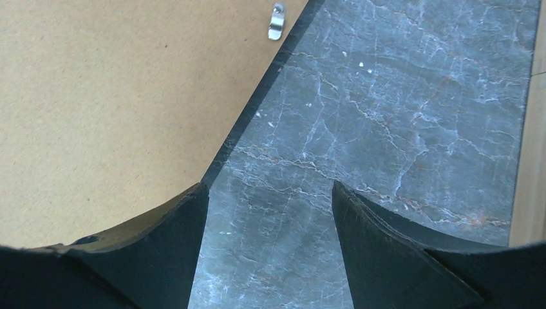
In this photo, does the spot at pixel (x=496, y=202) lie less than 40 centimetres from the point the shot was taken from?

yes

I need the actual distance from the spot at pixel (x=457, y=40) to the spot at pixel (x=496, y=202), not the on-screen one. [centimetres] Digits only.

12

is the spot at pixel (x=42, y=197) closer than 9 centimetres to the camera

no

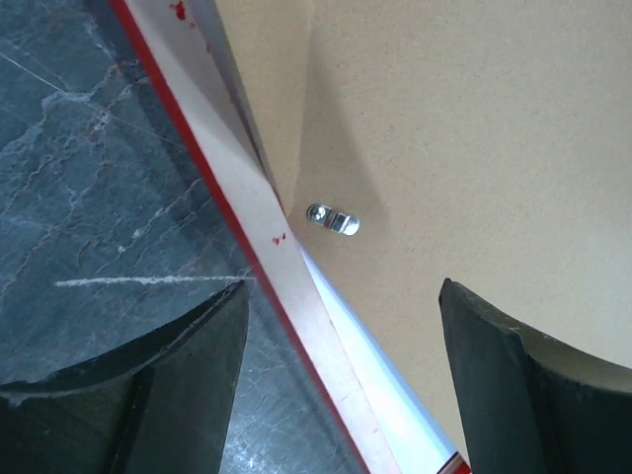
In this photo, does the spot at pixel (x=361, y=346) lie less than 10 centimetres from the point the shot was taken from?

no

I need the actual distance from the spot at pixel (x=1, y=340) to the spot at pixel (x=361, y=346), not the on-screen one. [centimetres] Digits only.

13

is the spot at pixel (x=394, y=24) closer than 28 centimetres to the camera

yes

